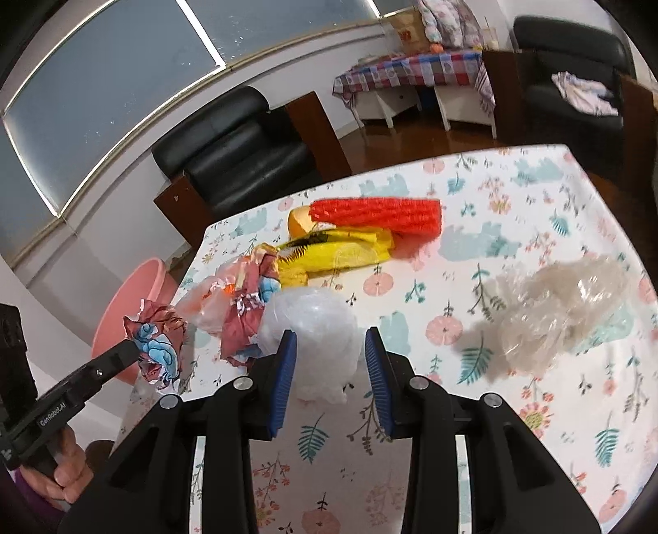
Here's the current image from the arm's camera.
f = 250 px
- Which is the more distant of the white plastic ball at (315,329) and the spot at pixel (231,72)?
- the spot at pixel (231,72)
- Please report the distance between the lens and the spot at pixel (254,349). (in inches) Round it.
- 6 in
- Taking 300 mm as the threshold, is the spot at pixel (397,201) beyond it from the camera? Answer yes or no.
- no
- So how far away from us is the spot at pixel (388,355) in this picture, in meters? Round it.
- 0.10 m
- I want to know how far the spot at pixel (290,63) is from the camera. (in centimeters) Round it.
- 140 cm
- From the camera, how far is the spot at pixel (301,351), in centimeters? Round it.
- 12 cm
